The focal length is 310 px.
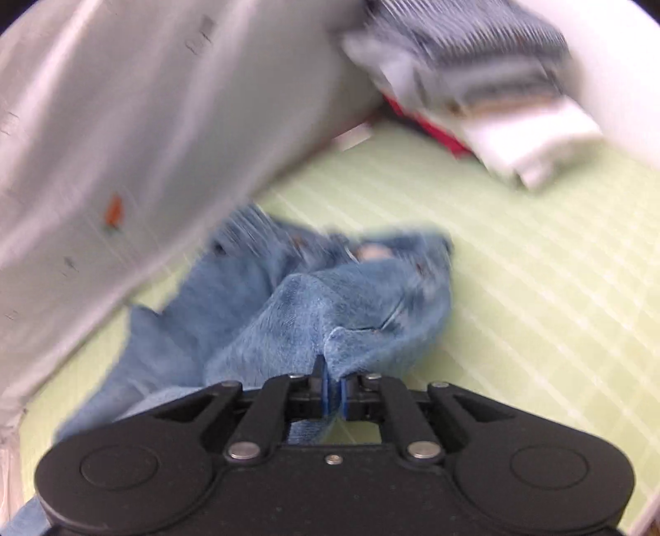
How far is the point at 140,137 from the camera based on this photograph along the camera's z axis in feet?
1.159

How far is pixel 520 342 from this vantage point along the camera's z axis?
0.226 m

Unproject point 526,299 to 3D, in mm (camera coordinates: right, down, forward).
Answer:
(178, 15, 247)

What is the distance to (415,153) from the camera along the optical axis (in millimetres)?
440

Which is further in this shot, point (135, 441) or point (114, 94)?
point (114, 94)

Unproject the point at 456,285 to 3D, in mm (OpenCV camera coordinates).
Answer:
(117, 2, 283)

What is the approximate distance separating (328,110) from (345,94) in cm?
4.4

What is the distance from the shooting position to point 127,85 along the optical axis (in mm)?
286

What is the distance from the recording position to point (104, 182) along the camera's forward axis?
0.358m

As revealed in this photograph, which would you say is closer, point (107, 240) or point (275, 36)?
point (275, 36)

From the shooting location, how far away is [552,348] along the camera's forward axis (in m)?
0.211

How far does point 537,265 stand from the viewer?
0.858ft

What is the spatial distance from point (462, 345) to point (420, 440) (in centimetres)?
21.0

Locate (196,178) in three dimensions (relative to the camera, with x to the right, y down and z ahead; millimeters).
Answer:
(-237, -179, 465)

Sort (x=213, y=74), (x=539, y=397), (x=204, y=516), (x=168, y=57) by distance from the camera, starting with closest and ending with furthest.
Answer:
(x=204, y=516) → (x=539, y=397) → (x=168, y=57) → (x=213, y=74)

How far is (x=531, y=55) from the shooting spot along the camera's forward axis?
0.910 ft

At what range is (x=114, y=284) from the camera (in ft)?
1.574

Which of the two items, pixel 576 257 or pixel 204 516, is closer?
pixel 204 516

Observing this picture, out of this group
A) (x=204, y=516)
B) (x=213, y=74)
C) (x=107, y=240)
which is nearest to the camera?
(x=204, y=516)

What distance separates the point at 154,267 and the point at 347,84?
48.9 cm

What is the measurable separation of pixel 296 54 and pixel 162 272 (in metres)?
0.443

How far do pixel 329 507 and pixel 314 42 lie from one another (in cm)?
55.6

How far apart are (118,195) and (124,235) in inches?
3.22
